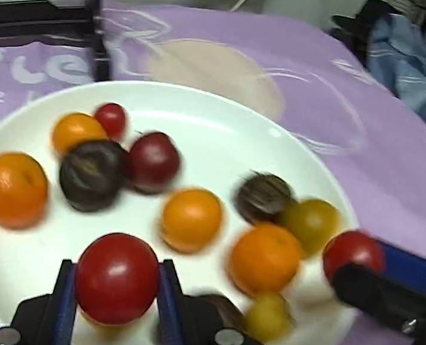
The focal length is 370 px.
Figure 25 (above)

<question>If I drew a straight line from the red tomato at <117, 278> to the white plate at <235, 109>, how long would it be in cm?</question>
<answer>About 23.1 cm</answer>
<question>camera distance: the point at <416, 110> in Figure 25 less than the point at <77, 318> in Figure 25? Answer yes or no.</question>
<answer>No</answer>
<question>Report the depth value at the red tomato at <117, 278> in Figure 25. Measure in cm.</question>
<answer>About 10.2 cm</answer>
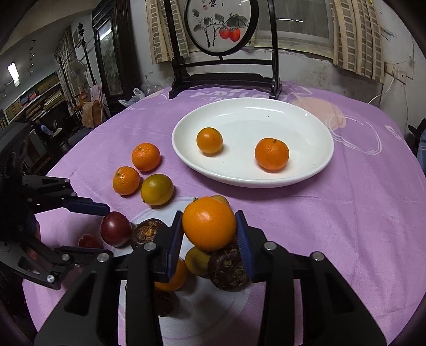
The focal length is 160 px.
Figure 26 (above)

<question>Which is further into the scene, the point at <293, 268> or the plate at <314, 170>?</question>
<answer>The plate at <314, 170></answer>
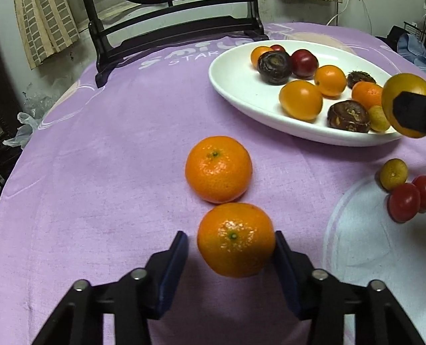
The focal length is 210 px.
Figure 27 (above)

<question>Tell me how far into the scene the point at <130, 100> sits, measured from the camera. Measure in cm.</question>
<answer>About 25.6 cm</answer>
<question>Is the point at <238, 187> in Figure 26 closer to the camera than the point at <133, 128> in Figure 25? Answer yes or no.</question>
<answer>Yes</answer>
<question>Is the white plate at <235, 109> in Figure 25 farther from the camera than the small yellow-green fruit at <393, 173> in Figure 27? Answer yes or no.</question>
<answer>Yes</answer>
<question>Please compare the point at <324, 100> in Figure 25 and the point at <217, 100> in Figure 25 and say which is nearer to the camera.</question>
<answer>The point at <217, 100> in Figure 25</answer>
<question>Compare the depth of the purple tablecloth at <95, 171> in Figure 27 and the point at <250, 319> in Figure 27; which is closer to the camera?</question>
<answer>The point at <250, 319> in Figure 27</answer>
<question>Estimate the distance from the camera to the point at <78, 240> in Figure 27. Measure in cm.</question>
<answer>About 13.6 cm</answer>
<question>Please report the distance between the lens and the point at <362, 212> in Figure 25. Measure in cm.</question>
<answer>About 30.1 cm</answer>
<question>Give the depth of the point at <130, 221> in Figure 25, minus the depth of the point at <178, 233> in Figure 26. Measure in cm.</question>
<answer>13.1 cm</answer>
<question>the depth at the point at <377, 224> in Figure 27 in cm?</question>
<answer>About 11.0 cm</answer>
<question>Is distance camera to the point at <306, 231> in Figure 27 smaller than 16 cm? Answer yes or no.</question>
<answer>Yes</answer>
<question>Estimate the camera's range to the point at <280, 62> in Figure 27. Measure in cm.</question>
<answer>About 21.1 cm</answer>
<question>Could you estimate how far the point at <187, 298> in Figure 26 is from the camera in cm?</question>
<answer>About 11.4 cm</answer>
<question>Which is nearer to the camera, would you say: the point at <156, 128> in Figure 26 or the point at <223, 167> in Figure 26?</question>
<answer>The point at <223, 167> in Figure 26</answer>
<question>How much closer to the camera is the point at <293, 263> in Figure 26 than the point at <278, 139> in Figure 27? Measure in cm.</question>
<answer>10.8 cm</answer>
